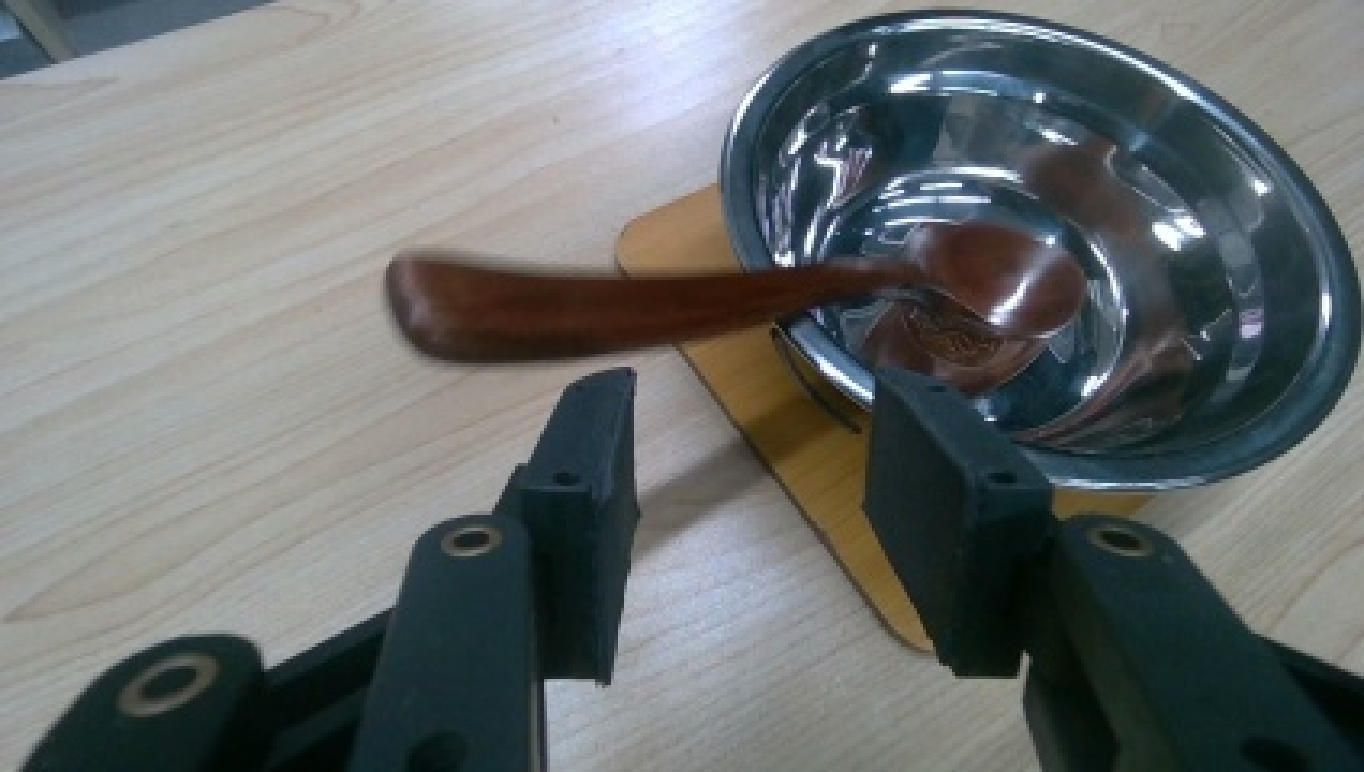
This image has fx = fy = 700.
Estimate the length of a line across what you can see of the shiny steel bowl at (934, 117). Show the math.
Physical size: about 13.3 cm
Opposite edges: (794, 52), (1320, 417)
Apparent size = sqrt((1320 - 794)^2 + (417 - 52)^2) = 640 px
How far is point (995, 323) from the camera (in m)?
0.16
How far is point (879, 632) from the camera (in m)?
0.15
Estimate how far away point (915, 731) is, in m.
0.14
